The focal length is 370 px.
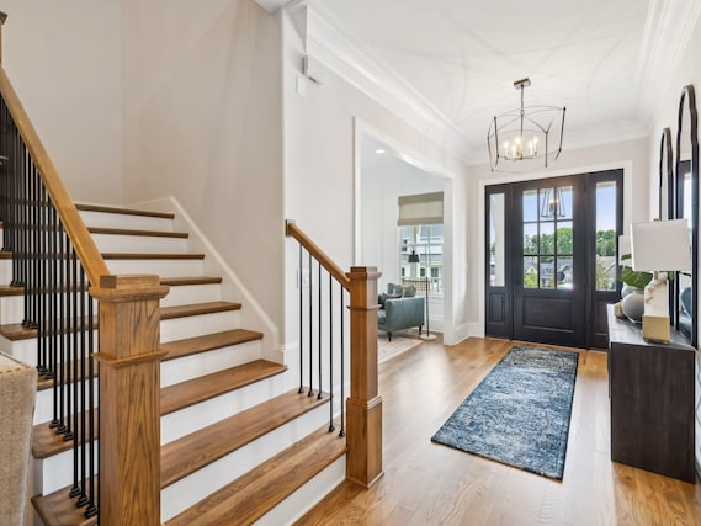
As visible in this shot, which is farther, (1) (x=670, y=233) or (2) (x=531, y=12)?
(2) (x=531, y=12)

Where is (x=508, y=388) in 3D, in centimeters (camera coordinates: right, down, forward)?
(148, 118, 348)

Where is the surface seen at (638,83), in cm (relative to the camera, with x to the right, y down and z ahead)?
(272, -169, 350)

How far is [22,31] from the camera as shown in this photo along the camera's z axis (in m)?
3.45

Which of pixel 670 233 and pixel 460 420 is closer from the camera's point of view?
pixel 670 233

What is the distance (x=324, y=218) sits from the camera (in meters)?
2.76

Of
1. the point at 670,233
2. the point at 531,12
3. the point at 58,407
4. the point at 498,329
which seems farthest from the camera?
the point at 498,329

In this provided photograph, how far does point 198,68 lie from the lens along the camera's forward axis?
2.95 meters

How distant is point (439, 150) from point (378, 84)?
165 cm

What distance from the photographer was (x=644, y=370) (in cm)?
220

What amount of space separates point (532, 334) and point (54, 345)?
5399mm

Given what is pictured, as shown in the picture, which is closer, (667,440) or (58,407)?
(58,407)

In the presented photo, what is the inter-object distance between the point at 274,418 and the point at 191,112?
249 centimetres

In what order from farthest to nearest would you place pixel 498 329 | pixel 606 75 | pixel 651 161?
pixel 498 329, pixel 651 161, pixel 606 75

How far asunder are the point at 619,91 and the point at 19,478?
16.5 ft

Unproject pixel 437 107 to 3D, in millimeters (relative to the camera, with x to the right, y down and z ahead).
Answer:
(957, -1699, 4035)

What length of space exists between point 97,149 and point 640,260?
4.80 meters

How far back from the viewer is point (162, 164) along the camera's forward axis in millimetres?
3364

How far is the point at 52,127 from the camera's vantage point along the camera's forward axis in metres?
3.62

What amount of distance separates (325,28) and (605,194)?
4.17 m

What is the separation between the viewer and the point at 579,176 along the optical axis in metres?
4.93

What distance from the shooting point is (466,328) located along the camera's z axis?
5.61 meters

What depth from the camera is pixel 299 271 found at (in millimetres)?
2455
